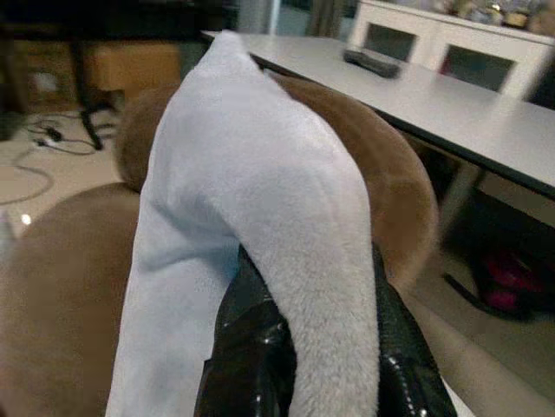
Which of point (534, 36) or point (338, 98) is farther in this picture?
point (534, 36)

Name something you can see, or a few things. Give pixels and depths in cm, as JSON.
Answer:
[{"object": "grey pillow", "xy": [252, 226], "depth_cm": 6.5}]

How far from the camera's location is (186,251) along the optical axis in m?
0.11

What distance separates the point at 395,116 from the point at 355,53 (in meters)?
0.45

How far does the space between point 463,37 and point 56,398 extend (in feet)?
4.43

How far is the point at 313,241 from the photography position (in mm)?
60

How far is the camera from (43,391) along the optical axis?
1.556 feet

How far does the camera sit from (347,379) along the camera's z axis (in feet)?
0.18

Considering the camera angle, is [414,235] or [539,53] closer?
[414,235]

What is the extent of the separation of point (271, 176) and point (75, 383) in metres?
0.56

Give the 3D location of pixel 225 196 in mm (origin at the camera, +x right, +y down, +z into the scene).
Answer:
(-11, -2, 73)

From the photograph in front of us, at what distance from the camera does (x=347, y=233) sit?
0.203ft

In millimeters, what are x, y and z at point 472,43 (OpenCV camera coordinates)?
(617, -508, 1100)

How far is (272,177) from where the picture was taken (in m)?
0.07

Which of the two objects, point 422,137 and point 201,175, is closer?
point 201,175

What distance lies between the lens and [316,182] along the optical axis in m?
0.07

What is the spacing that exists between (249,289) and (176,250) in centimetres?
5.8

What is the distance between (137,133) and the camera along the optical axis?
836 mm
